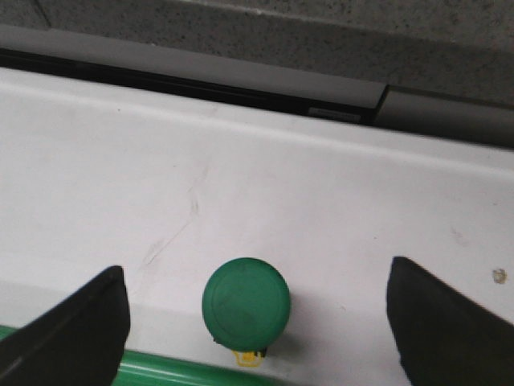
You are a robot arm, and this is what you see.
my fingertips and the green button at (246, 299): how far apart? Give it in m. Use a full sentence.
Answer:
Right now, the green button at (246, 299) is 0.055 m from the gripper tips.
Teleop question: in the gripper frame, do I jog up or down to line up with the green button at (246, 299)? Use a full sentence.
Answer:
In the gripper's own frame, the vertical direction toward the green button at (246, 299) is down.
